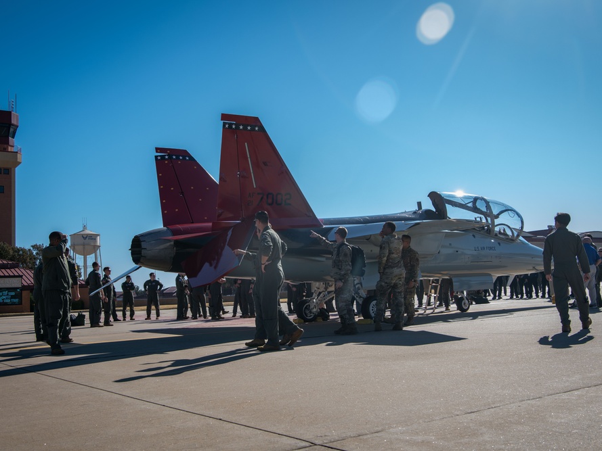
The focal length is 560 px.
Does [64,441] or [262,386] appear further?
[262,386]

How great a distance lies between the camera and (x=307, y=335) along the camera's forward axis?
378 inches

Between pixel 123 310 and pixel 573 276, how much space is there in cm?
1544

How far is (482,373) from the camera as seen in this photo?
486 cm

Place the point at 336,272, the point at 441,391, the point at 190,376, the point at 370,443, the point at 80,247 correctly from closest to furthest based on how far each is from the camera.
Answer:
the point at 370,443
the point at 441,391
the point at 190,376
the point at 336,272
the point at 80,247

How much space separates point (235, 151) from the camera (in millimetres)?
10688

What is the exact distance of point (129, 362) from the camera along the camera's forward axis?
659cm

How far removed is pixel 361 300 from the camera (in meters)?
12.5

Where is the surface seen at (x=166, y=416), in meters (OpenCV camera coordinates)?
(-0.90, 1.28, 3.76)

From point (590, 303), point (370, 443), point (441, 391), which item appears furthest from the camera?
point (590, 303)

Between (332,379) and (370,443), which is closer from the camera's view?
(370,443)

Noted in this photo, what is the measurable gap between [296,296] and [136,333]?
917 centimetres

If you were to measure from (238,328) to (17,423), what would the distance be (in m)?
8.38

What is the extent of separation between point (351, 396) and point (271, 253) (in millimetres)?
3380

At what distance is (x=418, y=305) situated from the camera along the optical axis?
2164cm

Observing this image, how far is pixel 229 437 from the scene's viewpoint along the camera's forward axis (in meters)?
3.20

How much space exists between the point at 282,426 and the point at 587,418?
178 cm

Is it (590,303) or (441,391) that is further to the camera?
(590,303)

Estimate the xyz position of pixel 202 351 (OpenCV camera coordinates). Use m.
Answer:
(-1.32, 1.70, 7.58)

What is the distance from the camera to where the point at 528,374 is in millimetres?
4714

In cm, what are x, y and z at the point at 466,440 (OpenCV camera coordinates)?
(86, 113, 297)

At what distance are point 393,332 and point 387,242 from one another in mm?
1555

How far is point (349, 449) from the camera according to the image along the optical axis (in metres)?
2.88
